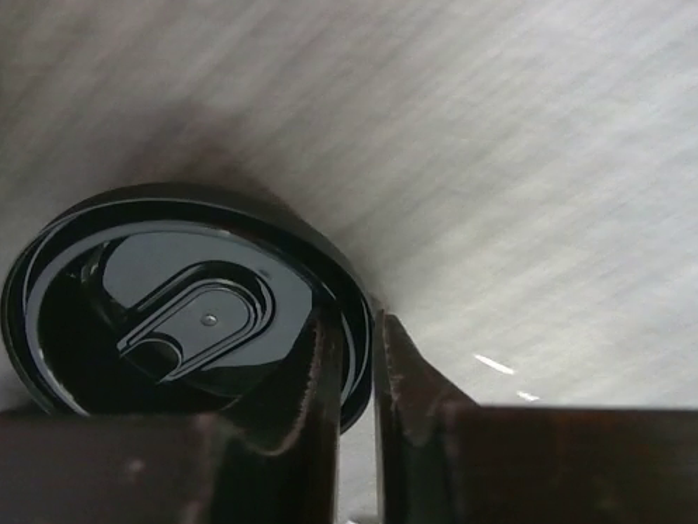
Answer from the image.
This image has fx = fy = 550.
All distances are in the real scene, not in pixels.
Measure the straight-line distance from point <520, 151> to point <396, 264>. 4.2 cm
Work out how far point <142, 318> is from the camera's viewpoint. 15.2 cm
what depth is point <396, 264> at 14.5 cm
depth of point <617, 183> 12.8 cm
What distance separates point <520, 151> from the camera? 12.6 cm
Estimate the real-world distance between point <547, 342> and point <357, 174>. 7.4 cm
